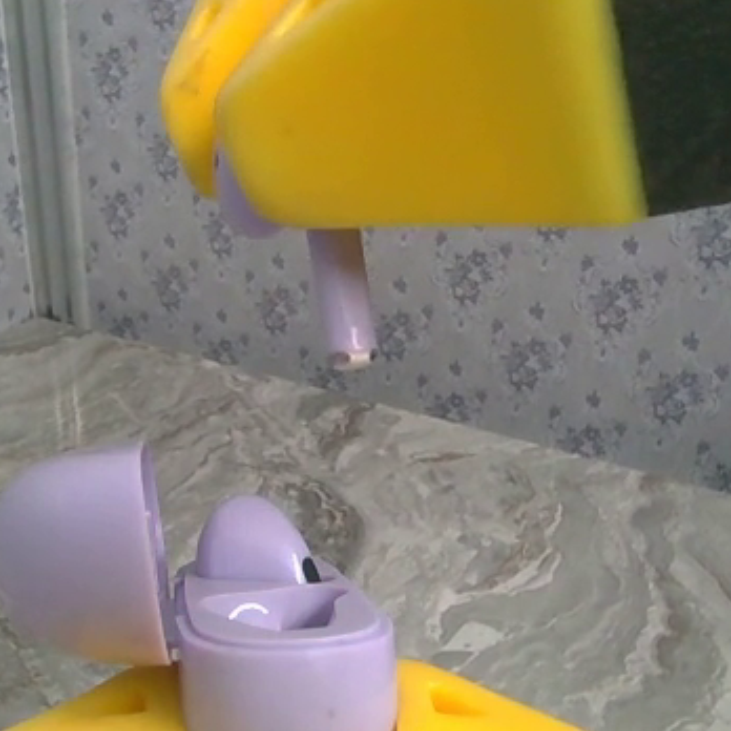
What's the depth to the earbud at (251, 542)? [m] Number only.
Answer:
0.08
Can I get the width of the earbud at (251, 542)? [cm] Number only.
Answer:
1
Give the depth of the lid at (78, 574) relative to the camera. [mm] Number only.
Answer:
70
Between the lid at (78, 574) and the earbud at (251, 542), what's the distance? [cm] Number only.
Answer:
2
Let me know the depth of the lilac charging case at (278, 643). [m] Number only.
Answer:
0.07
